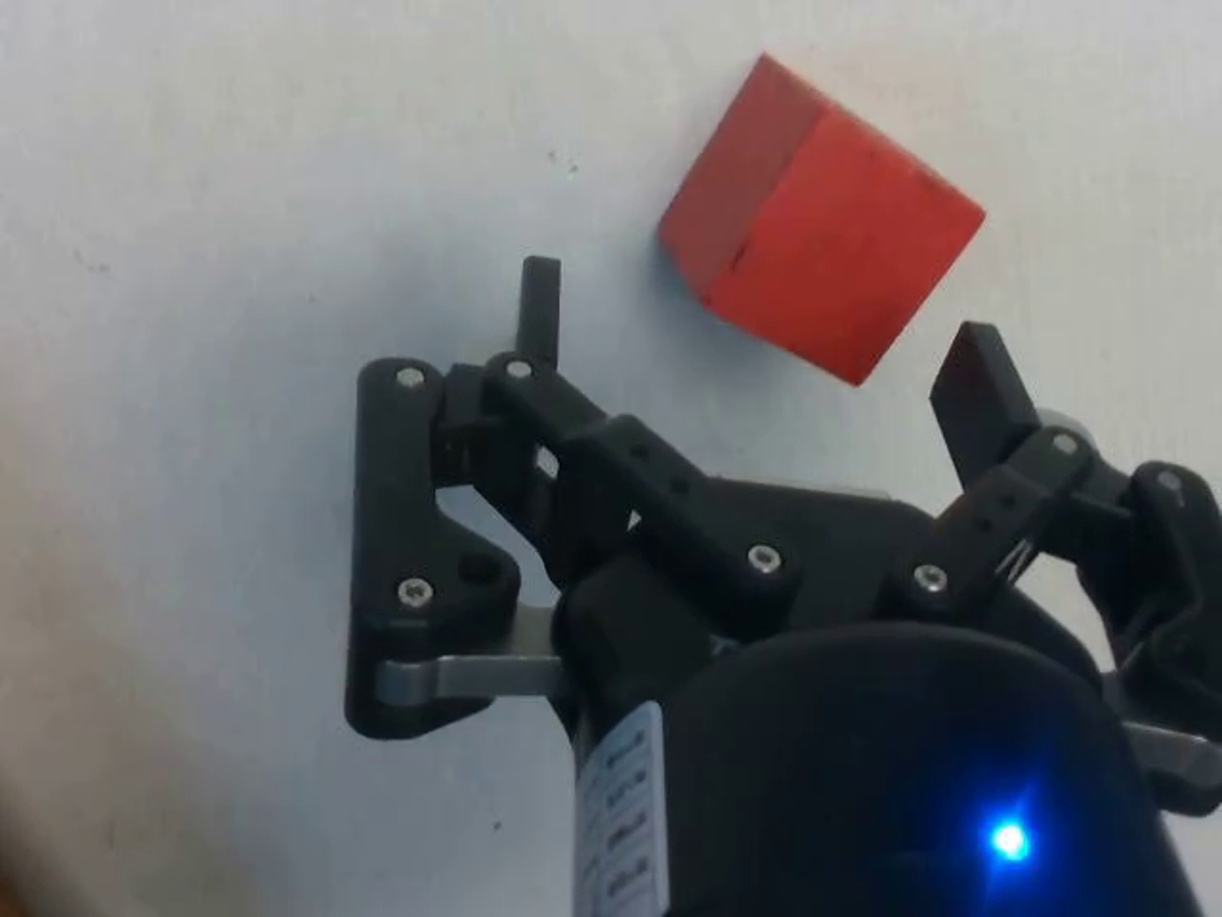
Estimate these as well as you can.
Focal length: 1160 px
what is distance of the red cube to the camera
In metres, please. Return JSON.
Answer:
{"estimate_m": 0.248}
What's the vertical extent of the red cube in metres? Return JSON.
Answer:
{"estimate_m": 0.057}
